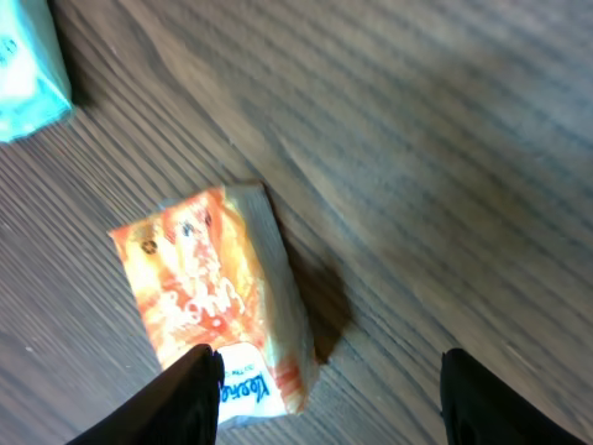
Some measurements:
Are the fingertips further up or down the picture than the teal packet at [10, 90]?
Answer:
The fingertips are further down in the picture.
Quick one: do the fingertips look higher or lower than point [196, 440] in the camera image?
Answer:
In the camera image, the fingertips appear higher than point [196, 440].
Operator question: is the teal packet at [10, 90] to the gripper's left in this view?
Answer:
Yes
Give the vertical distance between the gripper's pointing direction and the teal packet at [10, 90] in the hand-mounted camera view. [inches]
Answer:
The teal packet at [10, 90] is 2.1 inches up.
